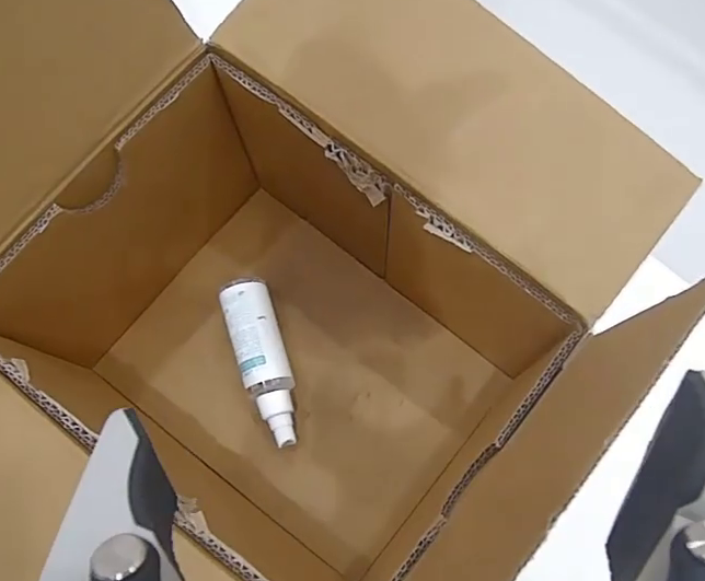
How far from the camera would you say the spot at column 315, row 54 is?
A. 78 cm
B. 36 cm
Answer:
B
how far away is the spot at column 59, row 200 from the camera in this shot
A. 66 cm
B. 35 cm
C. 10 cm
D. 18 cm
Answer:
B
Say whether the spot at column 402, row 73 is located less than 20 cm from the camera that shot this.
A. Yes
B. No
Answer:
B
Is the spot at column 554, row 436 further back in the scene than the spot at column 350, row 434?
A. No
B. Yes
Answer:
A
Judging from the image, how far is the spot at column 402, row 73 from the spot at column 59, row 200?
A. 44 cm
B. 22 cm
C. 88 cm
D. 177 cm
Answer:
B
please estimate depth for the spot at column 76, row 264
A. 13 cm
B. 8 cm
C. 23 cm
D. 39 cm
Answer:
D
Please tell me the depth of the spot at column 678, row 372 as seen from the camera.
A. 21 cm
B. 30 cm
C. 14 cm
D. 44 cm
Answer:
D
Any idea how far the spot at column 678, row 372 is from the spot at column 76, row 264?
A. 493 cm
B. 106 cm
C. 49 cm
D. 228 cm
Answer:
C
